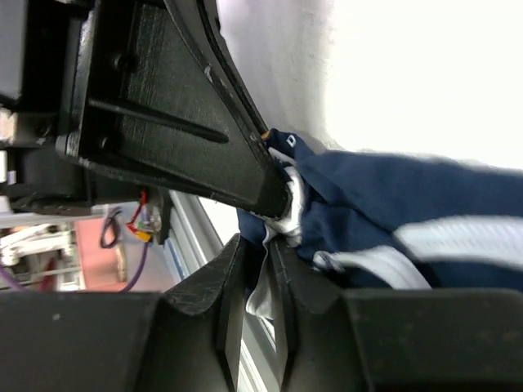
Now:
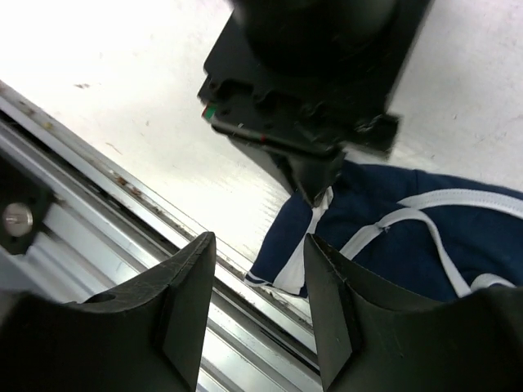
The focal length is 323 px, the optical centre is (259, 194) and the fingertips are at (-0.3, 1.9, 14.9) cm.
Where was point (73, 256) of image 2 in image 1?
[180, 250]
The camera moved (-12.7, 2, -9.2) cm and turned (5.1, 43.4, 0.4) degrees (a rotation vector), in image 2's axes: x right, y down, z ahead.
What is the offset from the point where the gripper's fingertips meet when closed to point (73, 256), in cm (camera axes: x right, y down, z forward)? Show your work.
Match in image 1: (180, 250)
Lens distortion: small
With the camera's turn undone = (180, 250) rotated by (-5.1, -43.4, -0.4) degrees = (-252, 343)
Shift in x = -252 - 73 = -325 px
Pixels from centre = -252 - 259 = -511 px
Depth = (focal length * move right - pixels from centre * move ahead) / shift = (323 * (-12.7) - (-511) * (-9.2)) / (-325) = (-4102.1 - 4701.2) / (-325) = -8803.3 / (-325) = 27.1 cm
Right of the camera: about -15.8 cm
Down from the camera: about 5.3 cm
From the fingertips = (right, down, depth) - fingertips = (-15.8, 5.3, 27.1) - (-0.3, 1.9, 14.9) = (-15.5, 3.4, 12.2) cm
Between the fingers? no
